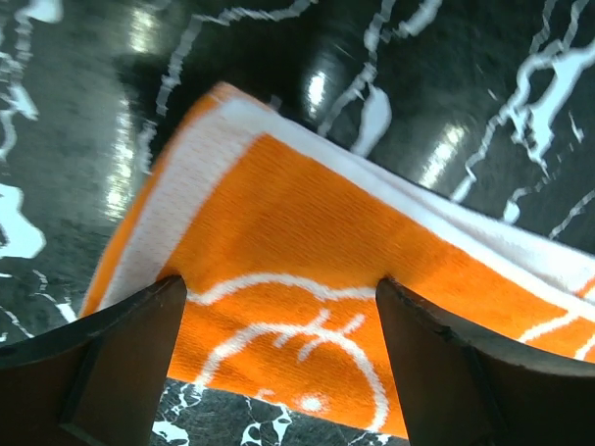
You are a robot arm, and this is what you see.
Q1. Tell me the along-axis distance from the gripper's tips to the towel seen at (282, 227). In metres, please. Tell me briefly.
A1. To be level with the towel seen at (282, 227), the gripper must still advance 0.008 m.

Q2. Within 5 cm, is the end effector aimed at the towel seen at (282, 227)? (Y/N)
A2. Y

